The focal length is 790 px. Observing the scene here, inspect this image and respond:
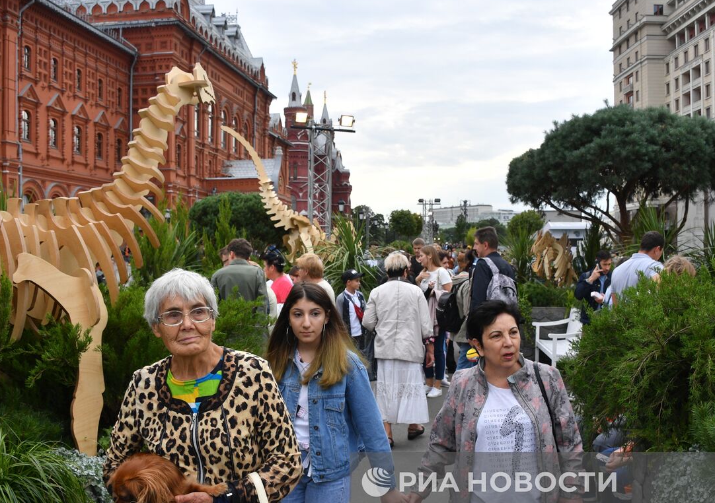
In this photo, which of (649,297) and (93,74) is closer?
(649,297)

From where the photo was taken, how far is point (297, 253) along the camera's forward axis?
61.9ft

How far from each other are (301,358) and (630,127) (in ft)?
79.4

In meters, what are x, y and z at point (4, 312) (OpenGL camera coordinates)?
(-1.79, -0.31, -3.99)

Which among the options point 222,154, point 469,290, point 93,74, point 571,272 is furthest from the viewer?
point 222,154

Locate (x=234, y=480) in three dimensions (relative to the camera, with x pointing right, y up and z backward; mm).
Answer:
(-411, -767, -2616)

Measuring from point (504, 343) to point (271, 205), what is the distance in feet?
55.1

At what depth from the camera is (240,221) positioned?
144 feet

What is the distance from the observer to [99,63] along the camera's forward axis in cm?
4288

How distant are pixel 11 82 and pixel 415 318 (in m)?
32.1

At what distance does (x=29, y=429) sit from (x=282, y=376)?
1.37 metres

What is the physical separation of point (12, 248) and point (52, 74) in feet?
119

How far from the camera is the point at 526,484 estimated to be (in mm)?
3321

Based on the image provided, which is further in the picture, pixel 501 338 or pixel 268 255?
pixel 268 255

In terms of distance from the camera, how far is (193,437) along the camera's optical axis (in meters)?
2.59

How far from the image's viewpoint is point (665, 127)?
25773 millimetres

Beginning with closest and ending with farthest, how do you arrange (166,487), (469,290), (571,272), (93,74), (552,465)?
1. (166,487)
2. (552,465)
3. (469,290)
4. (571,272)
5. (93,74)

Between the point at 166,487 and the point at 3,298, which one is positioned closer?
the point at 166,487

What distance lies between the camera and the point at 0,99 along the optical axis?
33.8m

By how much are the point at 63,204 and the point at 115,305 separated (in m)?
1.07

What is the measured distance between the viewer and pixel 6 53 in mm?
34102

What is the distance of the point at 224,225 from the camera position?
35.6 ft

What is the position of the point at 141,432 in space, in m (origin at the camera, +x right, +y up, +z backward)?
(-0.74, -0.62, -2.67)
